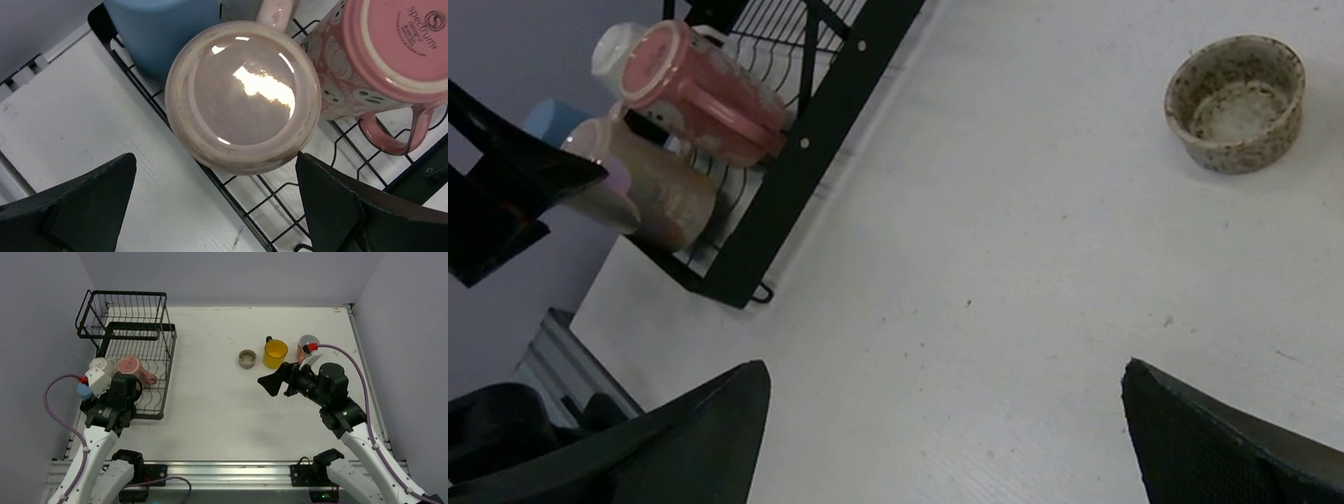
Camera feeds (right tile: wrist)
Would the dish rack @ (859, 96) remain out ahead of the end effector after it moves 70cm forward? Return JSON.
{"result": false}
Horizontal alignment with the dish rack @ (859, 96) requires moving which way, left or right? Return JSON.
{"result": "left"}
